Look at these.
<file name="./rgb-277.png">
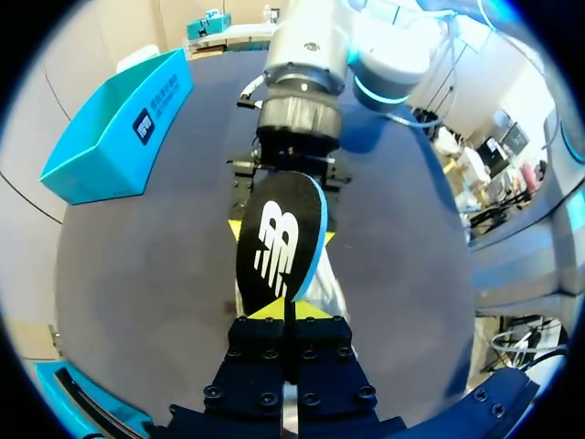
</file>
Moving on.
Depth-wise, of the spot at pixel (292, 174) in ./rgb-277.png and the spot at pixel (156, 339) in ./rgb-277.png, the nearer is the spot at pixel (292, 174) in ./rgb-277.png.
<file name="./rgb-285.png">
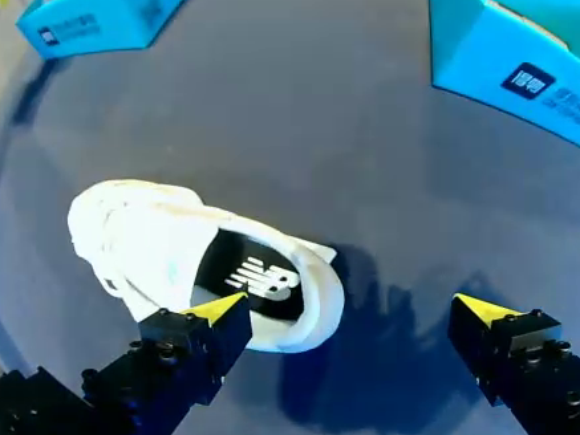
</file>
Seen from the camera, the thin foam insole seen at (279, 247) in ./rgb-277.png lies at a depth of 12.1 centimeters.
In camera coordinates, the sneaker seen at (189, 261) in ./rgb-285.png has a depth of 16.1 centimeters.
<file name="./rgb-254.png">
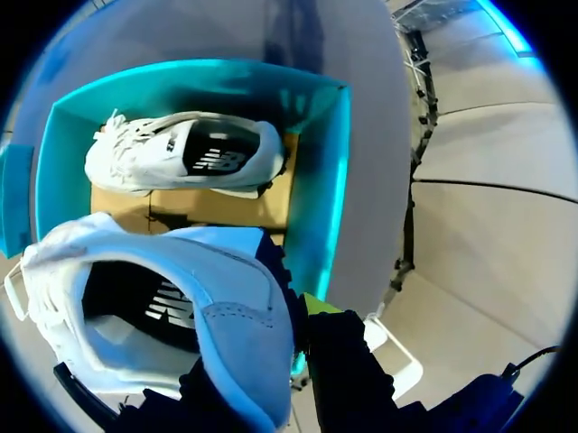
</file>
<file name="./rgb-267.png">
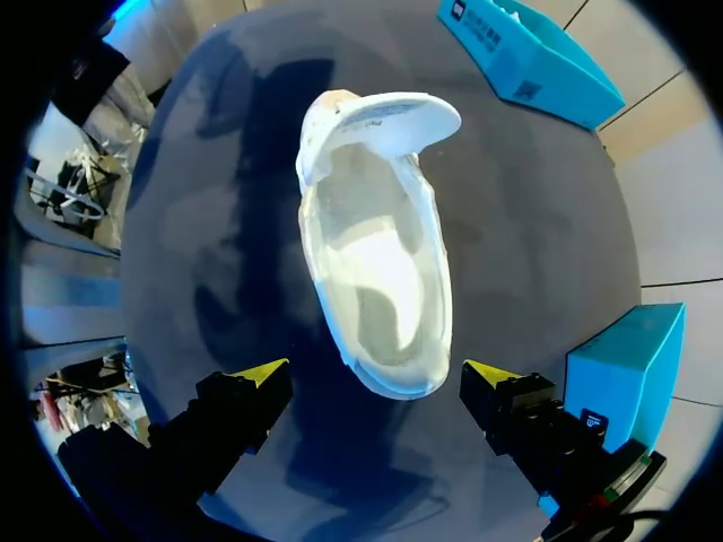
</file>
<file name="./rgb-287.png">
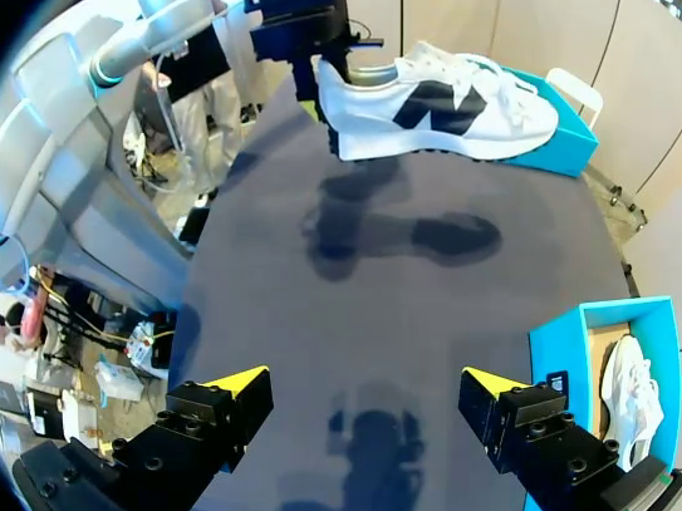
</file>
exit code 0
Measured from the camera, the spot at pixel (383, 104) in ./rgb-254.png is 28.6 centimeters away.
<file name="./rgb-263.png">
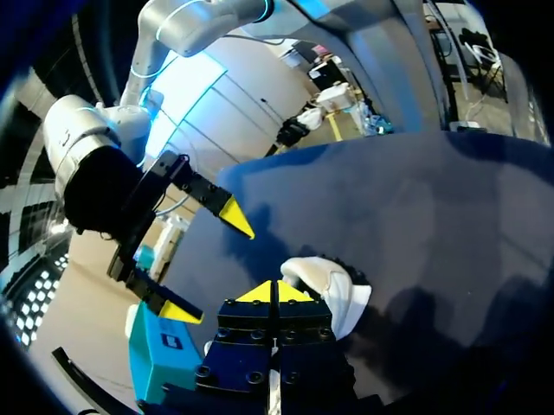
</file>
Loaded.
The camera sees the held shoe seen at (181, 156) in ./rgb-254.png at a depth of 13.5 centimeters.
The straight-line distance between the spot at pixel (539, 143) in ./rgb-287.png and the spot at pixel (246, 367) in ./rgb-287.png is 51.2 centimeters.
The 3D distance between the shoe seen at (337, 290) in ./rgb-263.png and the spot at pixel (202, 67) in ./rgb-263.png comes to 164.9 centimeters.
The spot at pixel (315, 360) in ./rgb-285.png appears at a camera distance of 24.4 centimeters.
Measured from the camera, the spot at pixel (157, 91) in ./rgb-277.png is 24.4 centimeters away.
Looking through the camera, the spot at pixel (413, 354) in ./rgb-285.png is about 23.7 centimeters away.
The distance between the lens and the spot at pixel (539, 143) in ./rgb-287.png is 21.2 centimeters.
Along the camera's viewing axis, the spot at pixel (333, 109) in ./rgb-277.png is 11.9 centimeters out.
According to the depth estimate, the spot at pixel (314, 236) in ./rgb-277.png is 10.5 centimeters from the camera.
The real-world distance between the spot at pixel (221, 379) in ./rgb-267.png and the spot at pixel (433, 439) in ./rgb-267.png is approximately 24.6 centimeters.
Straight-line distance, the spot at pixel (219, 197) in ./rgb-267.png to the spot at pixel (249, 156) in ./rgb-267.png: 6.1 centimeters.
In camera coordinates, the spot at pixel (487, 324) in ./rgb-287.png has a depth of 36.3 centimeters.
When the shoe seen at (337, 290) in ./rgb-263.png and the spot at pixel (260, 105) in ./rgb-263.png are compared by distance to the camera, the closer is the shoe seen at (337, 290) in ./rgb-263.png.
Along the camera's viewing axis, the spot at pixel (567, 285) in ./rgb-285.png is 22.6 centimeters out.
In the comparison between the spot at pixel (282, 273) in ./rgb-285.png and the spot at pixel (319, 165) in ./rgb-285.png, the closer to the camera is the spot at pixel (282, 273) in ./rgb-285.png.
